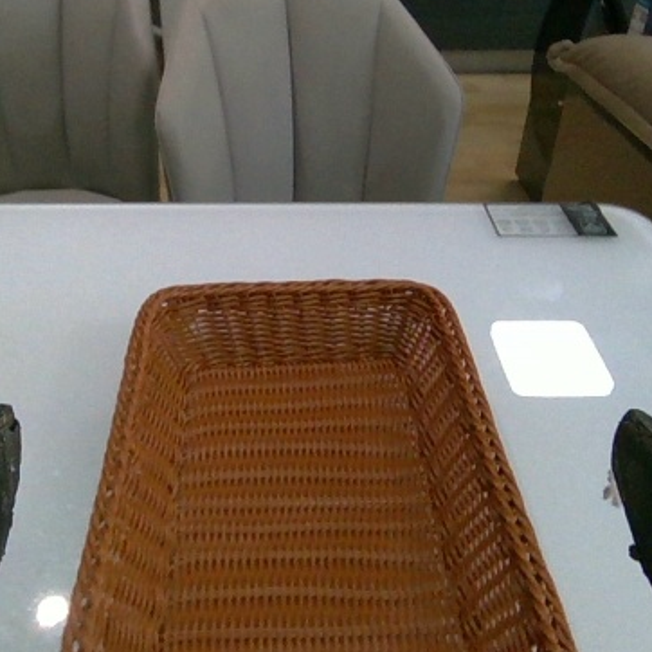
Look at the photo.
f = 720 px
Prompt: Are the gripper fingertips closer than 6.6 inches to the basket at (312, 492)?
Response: no

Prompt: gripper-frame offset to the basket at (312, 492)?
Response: right 1.1 inches / down 12.0 inches / forward 10.5 inches

